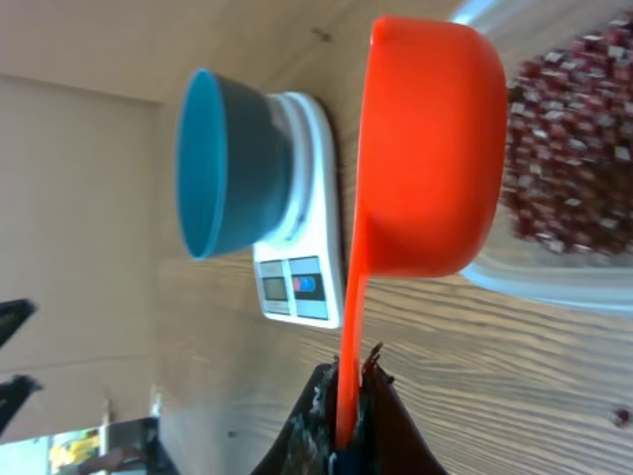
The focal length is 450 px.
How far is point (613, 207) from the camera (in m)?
0.167
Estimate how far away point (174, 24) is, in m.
0.726
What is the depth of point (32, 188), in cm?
94.7
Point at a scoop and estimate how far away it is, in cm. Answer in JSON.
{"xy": [436, 102], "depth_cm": 8.9}
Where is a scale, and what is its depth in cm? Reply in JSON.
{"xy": [298, 261], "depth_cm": 41.0}
